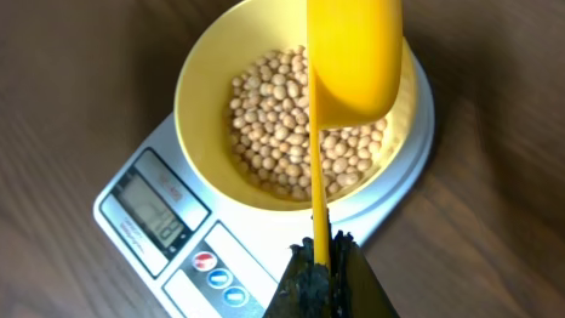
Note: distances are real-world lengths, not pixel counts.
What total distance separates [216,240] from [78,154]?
0.469 feet

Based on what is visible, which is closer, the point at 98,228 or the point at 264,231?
the point at 264,231

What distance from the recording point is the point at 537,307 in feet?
0.690

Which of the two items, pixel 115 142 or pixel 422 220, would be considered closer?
pixel 422 220

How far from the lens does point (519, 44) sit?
0.817ft

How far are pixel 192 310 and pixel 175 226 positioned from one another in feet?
0.166

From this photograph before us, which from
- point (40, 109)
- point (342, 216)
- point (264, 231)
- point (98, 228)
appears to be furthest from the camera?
point (40, 109)

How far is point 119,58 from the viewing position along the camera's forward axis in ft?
1.073

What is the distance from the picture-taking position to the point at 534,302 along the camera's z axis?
0.211m

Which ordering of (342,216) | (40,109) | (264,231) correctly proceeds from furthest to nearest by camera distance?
(40,109), (264,231), (342,216)

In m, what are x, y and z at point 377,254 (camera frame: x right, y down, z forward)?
(0.058, 0.058, 0.239)

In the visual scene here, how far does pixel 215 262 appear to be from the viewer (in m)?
0.242

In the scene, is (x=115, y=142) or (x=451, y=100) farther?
(x=115, y=142)

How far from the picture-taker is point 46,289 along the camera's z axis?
0.942 feet

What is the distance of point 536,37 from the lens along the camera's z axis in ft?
0.813

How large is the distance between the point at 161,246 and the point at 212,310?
51 millimetres

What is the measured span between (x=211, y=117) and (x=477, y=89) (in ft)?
0.563

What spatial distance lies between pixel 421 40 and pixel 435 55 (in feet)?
0.050

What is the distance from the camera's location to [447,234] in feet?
0.758

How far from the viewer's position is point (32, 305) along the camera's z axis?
0.287 meters

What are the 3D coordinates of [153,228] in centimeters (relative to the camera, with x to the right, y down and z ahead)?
(-8.1, 4.4, 26.0)

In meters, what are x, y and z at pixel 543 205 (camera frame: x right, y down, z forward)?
(0.155, 0.028, 0.222)

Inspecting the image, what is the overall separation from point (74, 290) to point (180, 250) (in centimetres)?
9.0
